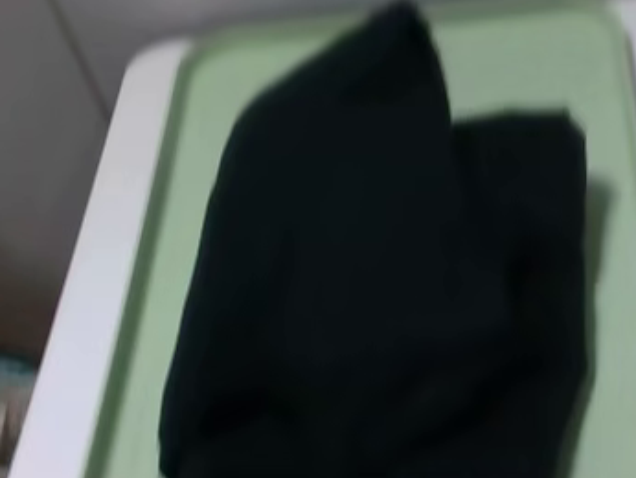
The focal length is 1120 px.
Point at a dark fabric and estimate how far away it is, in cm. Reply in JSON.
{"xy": [379, 353], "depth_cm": 43.7}
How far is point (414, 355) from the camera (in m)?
0.434
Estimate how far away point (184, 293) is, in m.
0.526
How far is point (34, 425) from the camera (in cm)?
49.6
